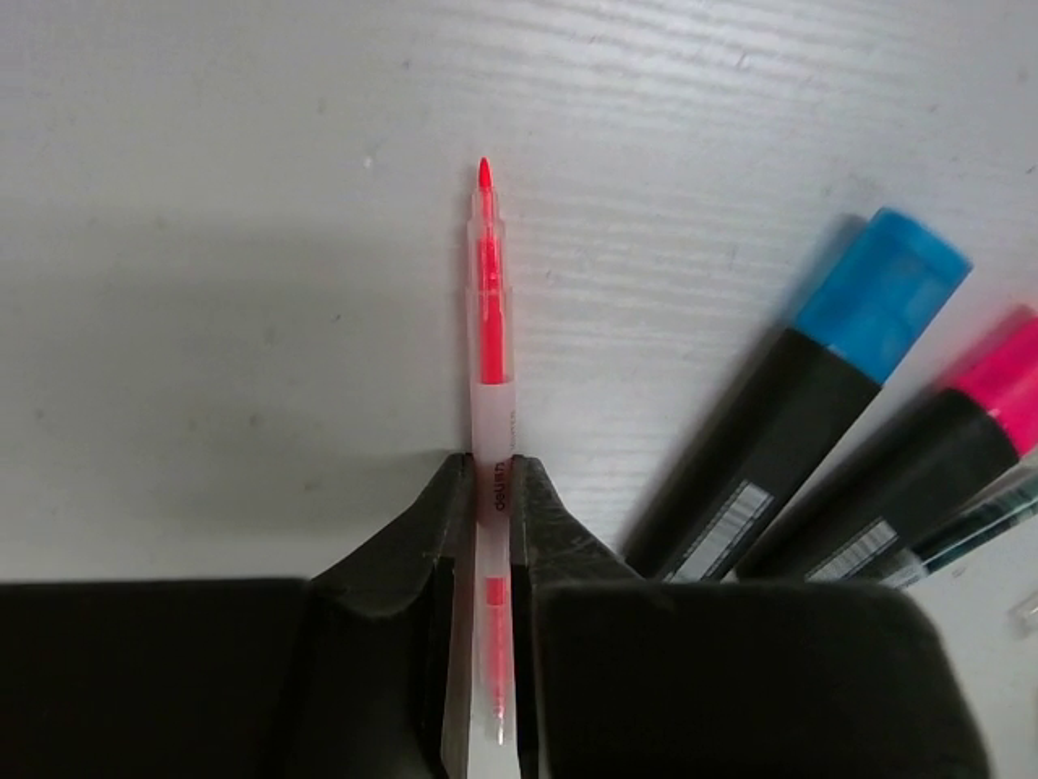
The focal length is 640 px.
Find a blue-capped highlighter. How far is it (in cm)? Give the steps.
Pixel: (827, 390)
Endpoints: (753, 375), (837, 442)
Apparent span = √((837 − 753)² + (442 − 375)²) = 107 px
Physical span ≈ 2.5 cm
Distance from the camera = focal length × physical span ÷ apparent span = 640 × 2.5 ÷ 107 = 15.0 cm
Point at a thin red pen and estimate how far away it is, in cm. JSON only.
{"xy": [487, 309], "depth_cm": 13.6}
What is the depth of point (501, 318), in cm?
13.7
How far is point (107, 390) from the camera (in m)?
0.134
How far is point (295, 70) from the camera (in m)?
0.120
